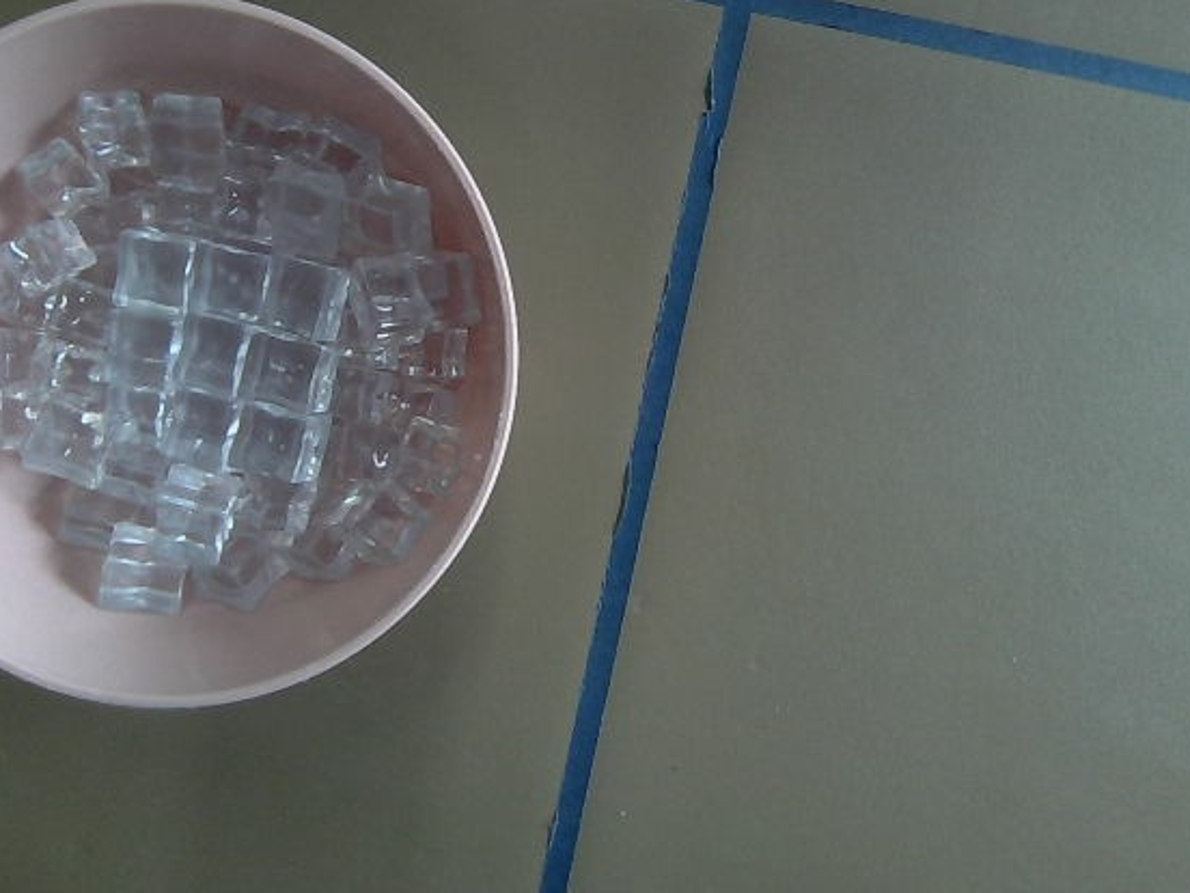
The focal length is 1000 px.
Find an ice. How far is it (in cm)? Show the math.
Pixel: (113, 128)
Edge pixels: (114, 93), (114, 167)
Size in pixels = 167 - 93 = 74 px
Actual size ≈ 2.3 cm
Depth = focal length * actual size / size in pixels = 1000 * 2.3 / 74 = 31.1 cm
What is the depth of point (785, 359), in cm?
37.3
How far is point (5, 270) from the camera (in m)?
0.330
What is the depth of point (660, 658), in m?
0.376
